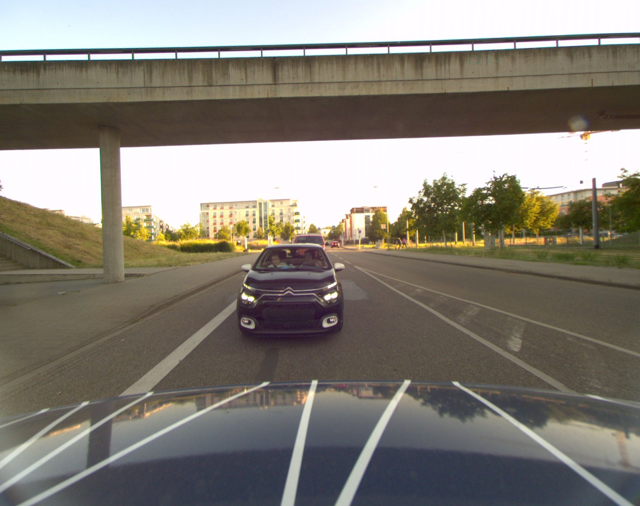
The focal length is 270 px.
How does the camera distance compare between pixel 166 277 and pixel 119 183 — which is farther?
pixel 166 277

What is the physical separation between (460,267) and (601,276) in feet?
19.5

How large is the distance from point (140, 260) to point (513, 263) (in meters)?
24.2

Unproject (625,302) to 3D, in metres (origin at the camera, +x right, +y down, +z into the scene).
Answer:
(7.49, 1.21, 6.89)

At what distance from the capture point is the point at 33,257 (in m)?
14.1

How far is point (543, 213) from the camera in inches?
1818

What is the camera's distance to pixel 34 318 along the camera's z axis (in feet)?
19.0

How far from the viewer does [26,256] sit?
46.4 ft

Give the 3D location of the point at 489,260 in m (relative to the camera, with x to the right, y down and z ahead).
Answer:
(10.65, 0.44, 17.47)

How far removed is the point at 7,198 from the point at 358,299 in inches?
1102

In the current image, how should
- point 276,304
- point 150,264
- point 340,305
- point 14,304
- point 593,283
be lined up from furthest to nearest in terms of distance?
point 150,264
point 593,283
point 14,304
point 340,305
point 276,304

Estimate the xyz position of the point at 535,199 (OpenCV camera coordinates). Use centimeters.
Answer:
(3365, -844, 4312)

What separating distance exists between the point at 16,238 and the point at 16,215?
518 centimetres

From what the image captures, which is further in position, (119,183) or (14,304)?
(119,183)

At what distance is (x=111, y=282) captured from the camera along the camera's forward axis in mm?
9493

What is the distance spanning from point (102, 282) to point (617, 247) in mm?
38379

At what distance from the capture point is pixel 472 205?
2012cm

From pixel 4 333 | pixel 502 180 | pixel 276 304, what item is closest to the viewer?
pixel 276 304

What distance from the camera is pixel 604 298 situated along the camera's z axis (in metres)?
7.47

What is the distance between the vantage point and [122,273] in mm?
9830

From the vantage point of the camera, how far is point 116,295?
26.2ft

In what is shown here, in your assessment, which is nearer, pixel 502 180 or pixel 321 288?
pixel 321 288

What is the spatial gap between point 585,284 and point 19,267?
24811 millimetres
